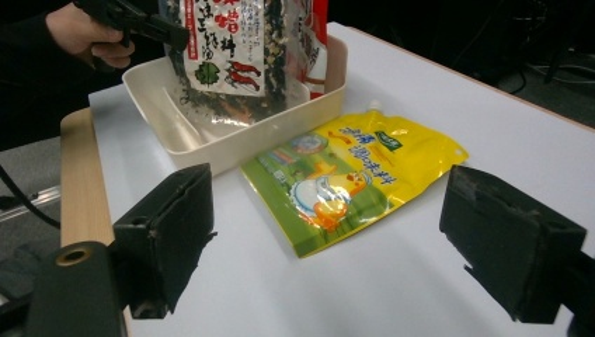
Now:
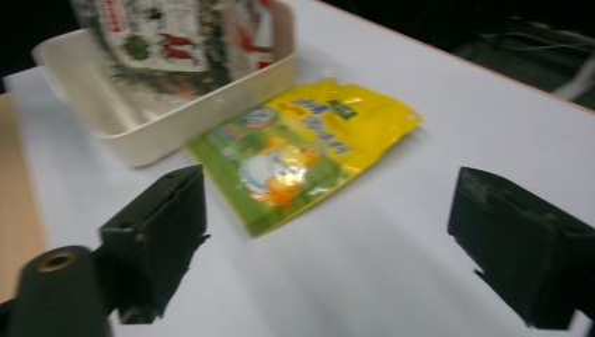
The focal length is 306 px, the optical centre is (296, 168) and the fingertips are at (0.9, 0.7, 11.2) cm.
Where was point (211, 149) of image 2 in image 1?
[264, 171]
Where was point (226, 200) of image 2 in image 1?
[276, 220]
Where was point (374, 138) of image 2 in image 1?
[419, 171]
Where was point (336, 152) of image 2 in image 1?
[381, 182]
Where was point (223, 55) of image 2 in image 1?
[282, 82]
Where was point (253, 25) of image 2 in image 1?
[310, 59]
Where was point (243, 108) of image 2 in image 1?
[294, 134]
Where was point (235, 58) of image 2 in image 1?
[291, 86]
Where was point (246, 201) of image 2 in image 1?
[294, 223]
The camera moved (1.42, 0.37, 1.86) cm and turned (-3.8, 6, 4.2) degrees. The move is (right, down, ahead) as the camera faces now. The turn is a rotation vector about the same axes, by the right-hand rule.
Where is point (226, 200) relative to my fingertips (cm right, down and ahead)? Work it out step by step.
Match in image 1: (276, 220)
Lens distortion: small
Corrected for the turn = (276, 220) rotated by (3.8, -6, -4.2) degrees = (247, 202)
Parallax in x = 247 - 226 = 21 px
Pixels from centre = 247 - 296 = -49 px
Depth = (focal length · move right - pixels from centre · move ahead) / parallax = (306 · 1.42 - (-49) · 1.86) / 21 = (434.52 - (-91.14)) / 21 = 525.66 / 21 = 25.0 cm
Right of the camera = (x - centre x) · depth / focal length = (226 - 296) · 25.0 / 306 = -5.7 cm
Down from the camera = (y - centre y) · depth / focal length = (200 - 168) · 25.0 / 306 = 2.6 cm
From the fingertips = (right, down, depth) - fingertips = (-5.7, 2.6, 25.0) - (0.9, 0.7, 11.2) = (-6.6, 1.9, 13.8) cm
Between the fingers? no
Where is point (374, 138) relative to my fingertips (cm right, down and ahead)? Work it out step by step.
Match in image 1: (419, 171)
Lens distortion: small
Corrected for the turn = (419, 171) rotated by (3.8, -6, -4.2) degrees = (383, 143)
Parallax in x = 383 - 374 = 9 px, too small to triangulate
Depth ≈ 29.2 cm
Right of the camera = (x - centre x) · depth / focal length = (374 - 296) · 29.2 / 306 = 7.4 cm
Down from the camera = (y - centre y) · depth / focal length = (138 - 168) · 29.2 / 306 = -2.9 cm
From the fingertips = (right, down, depth) - fingertips = (7.4, -2.9, 29.2) - (0.9, 0.7, 11.2) = (6.5, -3.6, 18.0) cm
Between the fingers? no
